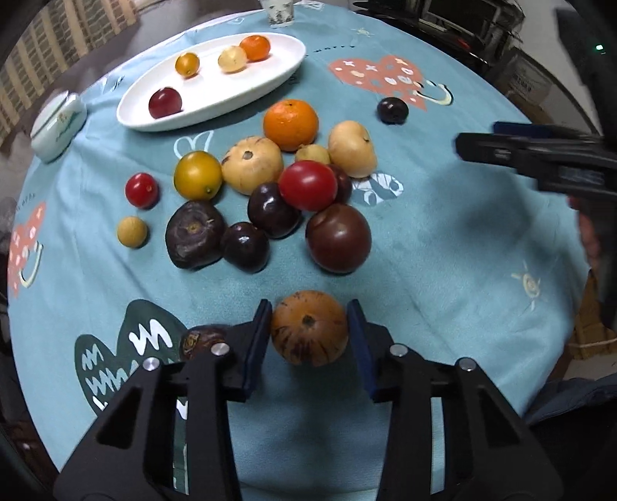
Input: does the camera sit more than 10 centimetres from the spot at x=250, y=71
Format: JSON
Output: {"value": true}
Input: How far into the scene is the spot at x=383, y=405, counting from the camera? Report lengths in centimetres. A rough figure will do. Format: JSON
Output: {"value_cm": 11}
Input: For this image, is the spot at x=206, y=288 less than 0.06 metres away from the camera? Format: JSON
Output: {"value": false}
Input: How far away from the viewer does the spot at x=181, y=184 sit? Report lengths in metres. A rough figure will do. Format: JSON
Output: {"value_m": 0.14}
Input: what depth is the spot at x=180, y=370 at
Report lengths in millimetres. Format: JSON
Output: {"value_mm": 70}
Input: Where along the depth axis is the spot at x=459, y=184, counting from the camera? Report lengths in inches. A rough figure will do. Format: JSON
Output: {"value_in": 7}
